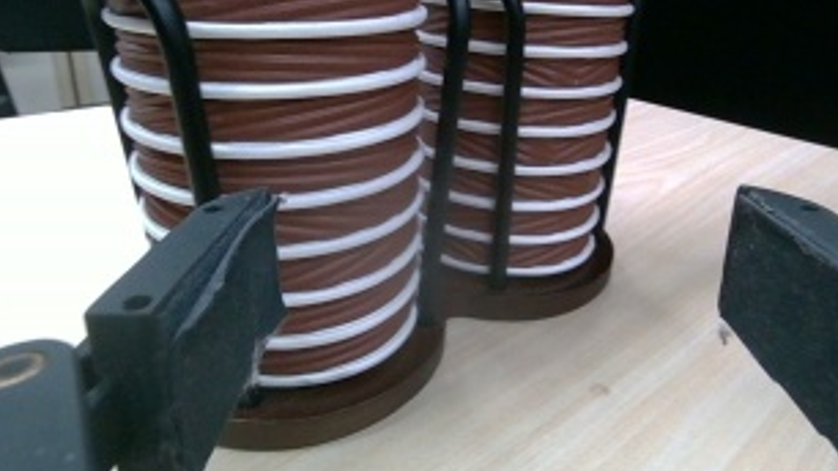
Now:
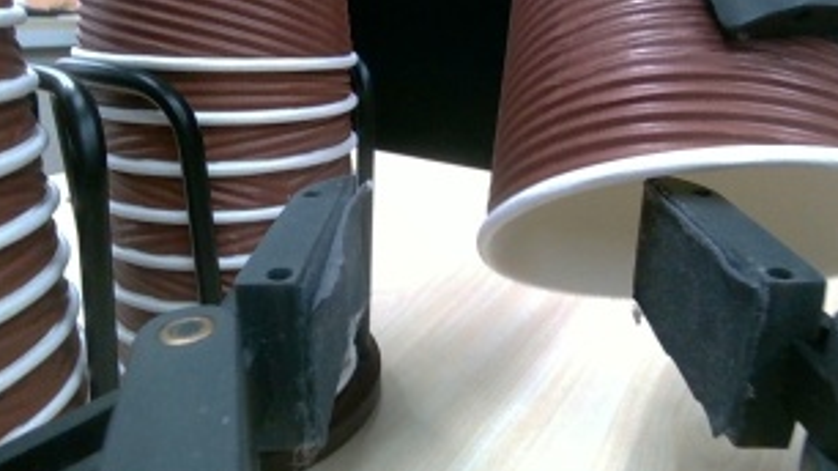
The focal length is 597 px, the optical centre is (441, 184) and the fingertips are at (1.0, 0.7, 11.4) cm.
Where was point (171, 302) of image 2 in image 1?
[471, 159]
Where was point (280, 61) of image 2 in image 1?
out of view
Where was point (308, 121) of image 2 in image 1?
[598, 18]
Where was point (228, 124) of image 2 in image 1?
[540, 14]
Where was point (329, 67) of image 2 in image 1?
out of view
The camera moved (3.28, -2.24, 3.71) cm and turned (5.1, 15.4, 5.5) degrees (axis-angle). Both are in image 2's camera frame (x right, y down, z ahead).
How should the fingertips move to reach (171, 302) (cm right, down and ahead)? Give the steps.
In image 1: (471, 159)
Lens distortion: small
Corrected for the turn = (471, 159) rotated by (-5.1, -15.4, -5.5) degrees = (309, 218)
Parallax in x = 309 - 171 = 138 px
Pixels from centre = 309 - 441 = -132 px
Depth = (focal length * move right - pixels from centre * move ahead) / parallax = (597 * 3.28 - (-132) * 3.71) / 138 = (1958.16 - (-489.72)) / 138 = 2447.88 / 138 = 17.7 cm
Right of the camera = (x - centre x) * depth / focal length = (171 - 441) * 17.7 / 597 = -8.0 cm
Down from the camera = (y - centre y) * depth / focal length = (302 - 184) * 17.7 / 597 = 3.5 cm
From the fingertips = (right, down, depth) - fingertips = (-8.0, 3.5, 17.7) - (1.0, 0.7, 11.4) = (-9.0, 2.8, 6.3) cm
Between the fingers? no
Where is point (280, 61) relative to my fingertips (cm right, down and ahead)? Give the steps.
In image 1: out of view, so can't triangulate
Depth ≈ 16.7 cm
Right of the camera = (x - centre x) * depth / focal length = (280 - 441) * 16.7 / 597 = -4.5 cm
Down from the camera = (y - centre y) * depth / focal length = (61 - 184) * 16.7 / 597 = -3.4 cm
From the fingertips = (right, down, depth) - fingertips = (-4.5, -3.4, 16.7) - (1.0, 0.7, 11.4) = (-5.5, -4.1, 5.3) cm
Between the fingers? no
